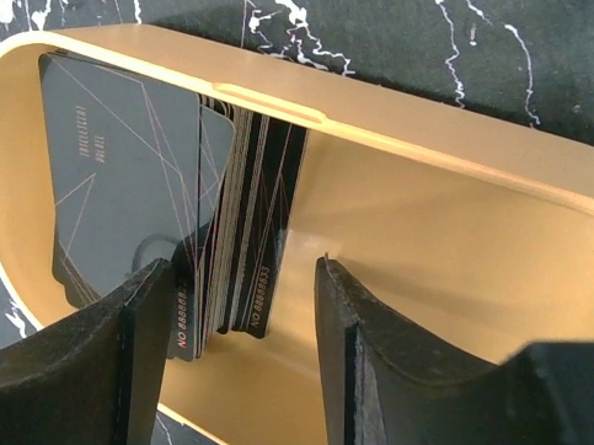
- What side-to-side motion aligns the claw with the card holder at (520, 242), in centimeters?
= right 7.0
